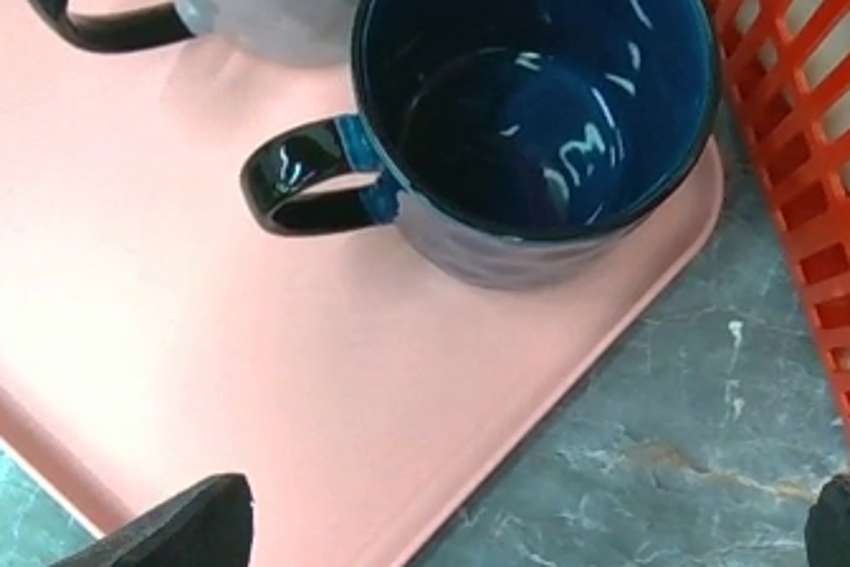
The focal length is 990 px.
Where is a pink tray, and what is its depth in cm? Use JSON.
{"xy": [18, 201], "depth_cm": 29.8}
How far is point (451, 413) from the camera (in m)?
0.308
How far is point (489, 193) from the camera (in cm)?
31.4
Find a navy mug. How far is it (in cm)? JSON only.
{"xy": [535, 51], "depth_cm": 30.3}
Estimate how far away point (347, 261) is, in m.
0.309
